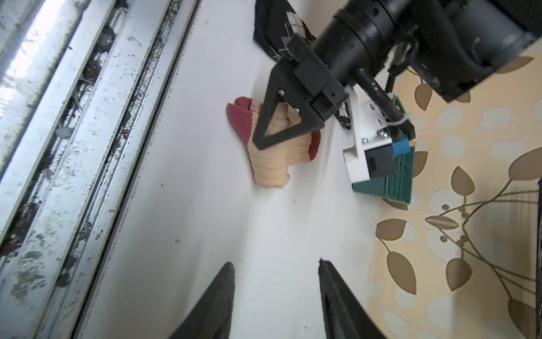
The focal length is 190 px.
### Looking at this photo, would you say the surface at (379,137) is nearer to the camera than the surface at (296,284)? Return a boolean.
True

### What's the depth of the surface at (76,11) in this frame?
About 13.2 centimetres

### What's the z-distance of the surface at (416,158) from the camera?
About 66.4 centimetres

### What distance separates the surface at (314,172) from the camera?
About 36.0 centimetres

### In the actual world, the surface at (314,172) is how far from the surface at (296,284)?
About 18.8 centimetres

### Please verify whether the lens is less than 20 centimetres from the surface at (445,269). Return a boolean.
False

